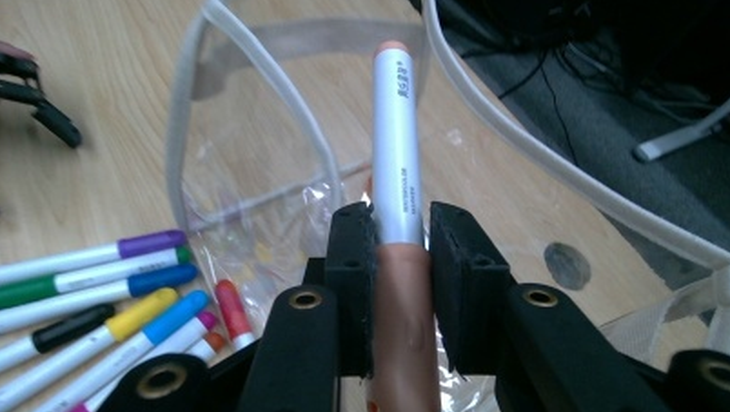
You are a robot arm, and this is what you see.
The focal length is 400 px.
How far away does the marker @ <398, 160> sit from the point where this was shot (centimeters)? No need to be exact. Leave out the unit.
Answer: 12
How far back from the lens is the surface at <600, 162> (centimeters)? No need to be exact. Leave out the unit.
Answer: 142
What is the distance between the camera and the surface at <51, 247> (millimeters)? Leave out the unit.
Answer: 305
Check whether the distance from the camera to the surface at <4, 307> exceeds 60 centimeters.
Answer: No
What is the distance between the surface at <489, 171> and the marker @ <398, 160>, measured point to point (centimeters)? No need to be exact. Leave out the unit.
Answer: 33
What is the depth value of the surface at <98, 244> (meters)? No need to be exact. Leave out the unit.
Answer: 0.31
